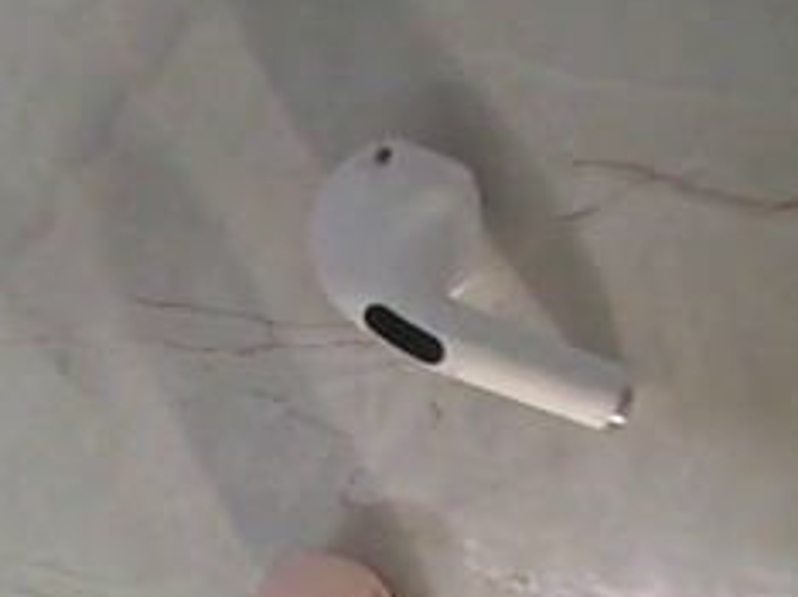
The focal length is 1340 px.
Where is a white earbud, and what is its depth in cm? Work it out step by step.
Pixel: (397, 223)
Endpoints: (345, 165), (531, 405)
Apparent span = √((531 - 345)² + (405 - 165)²) = 304 px
True span ≈ 2.7 cm
Distance from the camera = focal length · true span / apparent span = 1340 · 2.7 / 304 = 11.9 cm
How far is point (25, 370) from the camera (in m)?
0.160
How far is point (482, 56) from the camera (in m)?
0.118
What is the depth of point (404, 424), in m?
0.134
